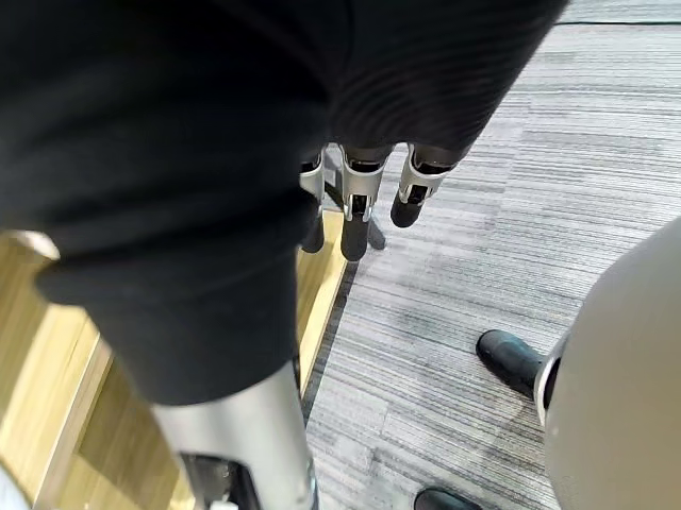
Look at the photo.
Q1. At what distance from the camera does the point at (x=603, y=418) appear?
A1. I'd estimate 15.0cm.

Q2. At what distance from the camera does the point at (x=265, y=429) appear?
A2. I'd estimate 6.3cm.

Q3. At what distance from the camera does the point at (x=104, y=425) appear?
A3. I'd estimate 41.8cm.

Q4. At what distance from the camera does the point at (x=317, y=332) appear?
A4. I'd estimate 53.5cm.

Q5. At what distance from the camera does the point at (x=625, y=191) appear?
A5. I'd estimate 48.7cm.

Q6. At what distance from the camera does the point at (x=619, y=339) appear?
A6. I'd estimate 14.9cm.

